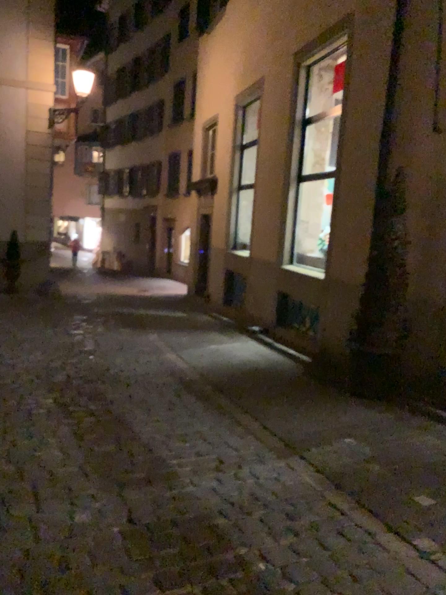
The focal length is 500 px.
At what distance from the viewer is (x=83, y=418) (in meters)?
3.77

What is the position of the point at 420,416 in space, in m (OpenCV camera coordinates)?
(1.69, 1.06, 4.24)

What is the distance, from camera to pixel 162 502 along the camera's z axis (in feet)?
8.75

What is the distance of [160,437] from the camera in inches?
141

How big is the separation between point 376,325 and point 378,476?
1.87 metres

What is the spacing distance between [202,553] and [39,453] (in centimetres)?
135

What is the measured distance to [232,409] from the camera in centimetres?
436

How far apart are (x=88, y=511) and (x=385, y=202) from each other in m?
3.66

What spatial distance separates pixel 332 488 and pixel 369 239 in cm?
256

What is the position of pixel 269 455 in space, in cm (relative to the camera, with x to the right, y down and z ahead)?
(33, 113, 343)

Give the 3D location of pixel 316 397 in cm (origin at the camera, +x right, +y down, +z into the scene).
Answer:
(89, 101, 473)

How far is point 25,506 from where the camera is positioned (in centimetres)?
249

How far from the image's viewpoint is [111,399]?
4293 millimetres

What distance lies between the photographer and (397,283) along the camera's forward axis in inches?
186

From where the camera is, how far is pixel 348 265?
4992 millimetres

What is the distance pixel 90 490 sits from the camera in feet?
8.89

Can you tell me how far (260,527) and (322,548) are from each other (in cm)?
32
